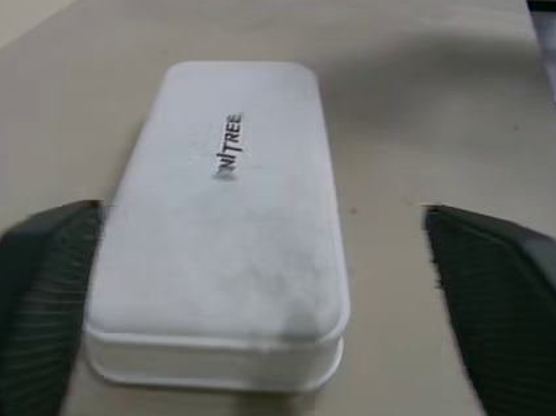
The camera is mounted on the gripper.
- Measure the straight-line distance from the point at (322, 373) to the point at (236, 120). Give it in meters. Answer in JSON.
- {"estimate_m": 0.119}
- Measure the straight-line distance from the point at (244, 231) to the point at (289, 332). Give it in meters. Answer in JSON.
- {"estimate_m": 0.041}
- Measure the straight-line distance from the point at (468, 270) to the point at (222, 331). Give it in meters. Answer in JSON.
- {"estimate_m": 0.082}
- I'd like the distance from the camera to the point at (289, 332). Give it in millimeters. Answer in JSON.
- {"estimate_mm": 151}
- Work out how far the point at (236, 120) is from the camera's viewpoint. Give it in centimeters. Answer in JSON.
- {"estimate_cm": 23.4}
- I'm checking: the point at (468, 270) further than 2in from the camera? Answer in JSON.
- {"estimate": true}
